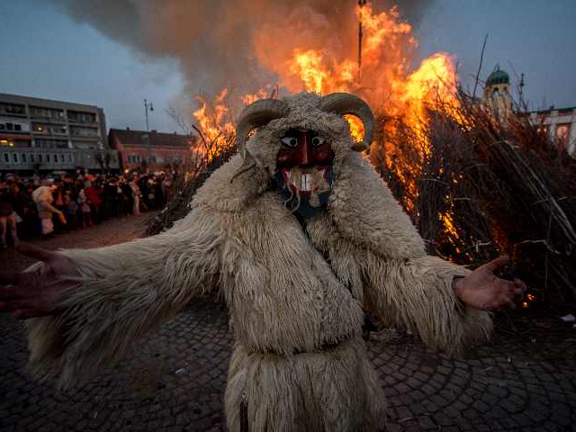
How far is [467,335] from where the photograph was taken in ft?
5.06

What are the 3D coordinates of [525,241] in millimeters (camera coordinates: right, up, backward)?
(3378, -366, -4212)

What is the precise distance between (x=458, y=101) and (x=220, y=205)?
18.0 ft

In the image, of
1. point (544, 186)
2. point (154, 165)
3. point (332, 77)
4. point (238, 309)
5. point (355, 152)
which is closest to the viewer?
point (238, 309)

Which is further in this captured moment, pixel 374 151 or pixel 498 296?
pixel 374 151

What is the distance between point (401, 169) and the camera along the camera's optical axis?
222 inches

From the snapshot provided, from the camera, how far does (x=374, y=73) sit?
33.6ft

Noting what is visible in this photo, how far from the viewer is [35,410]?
2947mm

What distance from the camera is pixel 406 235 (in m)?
1.64

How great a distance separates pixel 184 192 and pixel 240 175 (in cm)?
451

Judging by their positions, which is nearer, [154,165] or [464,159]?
[464,159]

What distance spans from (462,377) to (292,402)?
9.15 ft

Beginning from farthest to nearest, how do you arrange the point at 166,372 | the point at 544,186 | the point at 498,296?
the point at 544,186 > the point at 166,372 > the point at 498,296

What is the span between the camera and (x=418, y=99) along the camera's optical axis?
7.33 m

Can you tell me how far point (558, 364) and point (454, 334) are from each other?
3.20 meters

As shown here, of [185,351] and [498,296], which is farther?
[185,351]

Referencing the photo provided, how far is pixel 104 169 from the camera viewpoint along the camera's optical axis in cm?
4664

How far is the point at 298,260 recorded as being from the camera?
152 centimetres

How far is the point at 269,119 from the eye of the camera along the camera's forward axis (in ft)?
5.27

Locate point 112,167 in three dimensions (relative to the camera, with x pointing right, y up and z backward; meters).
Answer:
(-33.30, 9.11, -53.33)

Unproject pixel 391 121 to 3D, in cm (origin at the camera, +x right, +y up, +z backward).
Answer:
(240, 220, -680)

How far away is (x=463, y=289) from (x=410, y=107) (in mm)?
6911

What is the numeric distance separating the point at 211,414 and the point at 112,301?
234 centimetres
